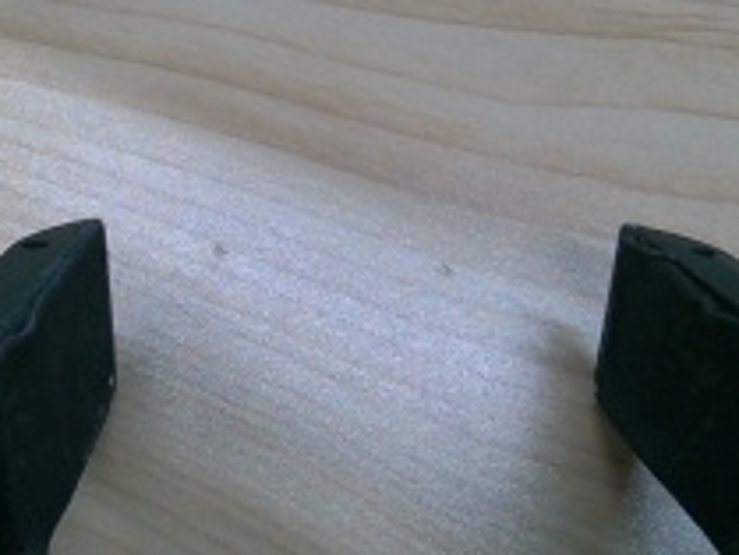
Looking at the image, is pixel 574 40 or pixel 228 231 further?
pixel 574 40

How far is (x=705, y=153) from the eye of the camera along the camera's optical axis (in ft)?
0.424

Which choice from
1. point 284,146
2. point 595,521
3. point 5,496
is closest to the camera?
point 5,496

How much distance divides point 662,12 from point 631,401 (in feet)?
0.278

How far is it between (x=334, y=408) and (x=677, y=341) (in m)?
0.044

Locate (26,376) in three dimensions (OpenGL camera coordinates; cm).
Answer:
(-3.1, -0.9, -6.6)

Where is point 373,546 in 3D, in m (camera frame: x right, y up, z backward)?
(0.000, -0.033, -0.096)

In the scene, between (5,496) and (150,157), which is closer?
(5,496)

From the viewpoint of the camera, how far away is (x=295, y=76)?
12.9cm

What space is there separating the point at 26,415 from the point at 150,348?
39 mm

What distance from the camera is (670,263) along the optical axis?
0.277ft

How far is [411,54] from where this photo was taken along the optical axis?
0.133 metres

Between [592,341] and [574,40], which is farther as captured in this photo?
[574,40]

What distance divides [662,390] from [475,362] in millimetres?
30

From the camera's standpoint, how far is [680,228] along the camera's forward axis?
0.122m

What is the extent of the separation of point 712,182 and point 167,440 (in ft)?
0.303

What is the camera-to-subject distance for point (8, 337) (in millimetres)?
64

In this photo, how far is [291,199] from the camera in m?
0.118

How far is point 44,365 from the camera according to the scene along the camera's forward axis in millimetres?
70

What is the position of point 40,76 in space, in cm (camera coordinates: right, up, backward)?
(-5.6, 3.4, -12.5)

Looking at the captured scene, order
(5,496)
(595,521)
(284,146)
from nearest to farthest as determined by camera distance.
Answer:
(5,496)
(595,521)
(284,146)

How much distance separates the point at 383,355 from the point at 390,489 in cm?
1.8

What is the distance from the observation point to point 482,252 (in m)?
0.117
